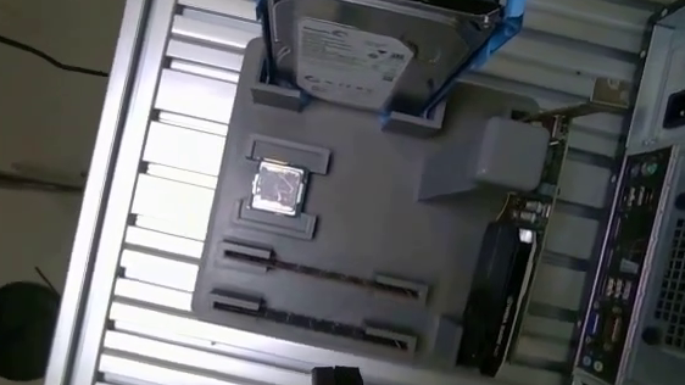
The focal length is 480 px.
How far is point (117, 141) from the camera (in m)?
0.35
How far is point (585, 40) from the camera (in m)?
0.35
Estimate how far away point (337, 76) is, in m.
0.29
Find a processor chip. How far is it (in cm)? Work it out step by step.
Position in the image: (279, 183)
Endpoints: (252, 183), (303, 193)
Size in pixels = sqrt((303 - 252)^2 + (193 - 183)^2) = 52 px
Physical size: about 3.5 cm
Distance = focal length * physical size / size in pixels = 480 * 3.5 / 52 = 32.3 cm
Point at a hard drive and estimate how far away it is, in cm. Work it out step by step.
Position in the image: (377, 43)
Endpoints: (267, 15), (479, 50)
Size in pixels = sqrt((479 - 267)^2 + (50 - 15)^2) = 215 px
Physical size: about 10.3 cm
Distance = focal length * physical size / size in pixels = 480 * 10.3 / 215 = 23.0 cm
